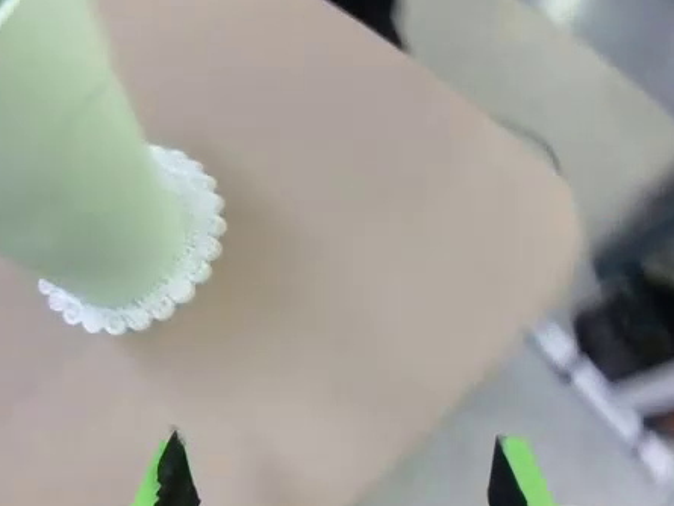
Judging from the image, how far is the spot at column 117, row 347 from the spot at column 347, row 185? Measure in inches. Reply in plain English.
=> roughly 5.0 inches
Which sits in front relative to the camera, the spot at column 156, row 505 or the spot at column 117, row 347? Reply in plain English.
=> The spot at column 156, row 505 is the nearer one.
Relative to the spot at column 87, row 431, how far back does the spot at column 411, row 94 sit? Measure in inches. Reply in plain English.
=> Just about 2.0 inches.
